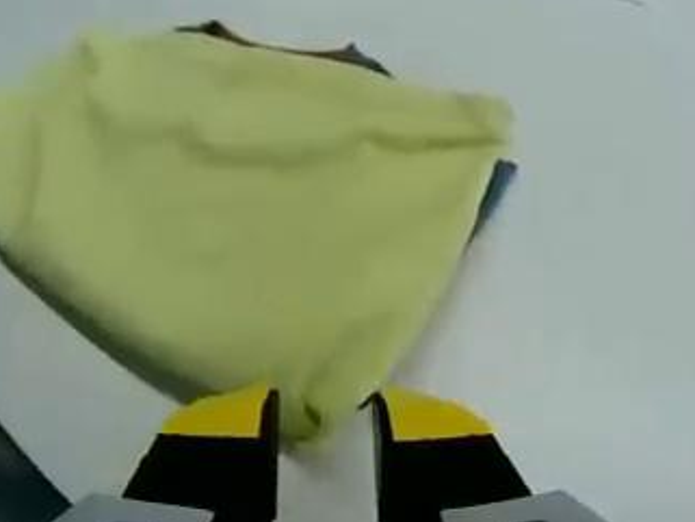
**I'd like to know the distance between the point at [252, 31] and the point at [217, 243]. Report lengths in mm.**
Just about 208 millimetres.

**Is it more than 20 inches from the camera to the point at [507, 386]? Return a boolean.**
false

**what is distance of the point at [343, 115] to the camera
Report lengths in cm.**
Somewhere near 24.9 centimetres.

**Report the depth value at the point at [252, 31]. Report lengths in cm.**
Approximately 32.1 centimetres.

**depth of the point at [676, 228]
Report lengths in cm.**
19.6 centimetres.

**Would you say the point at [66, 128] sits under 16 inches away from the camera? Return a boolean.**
true

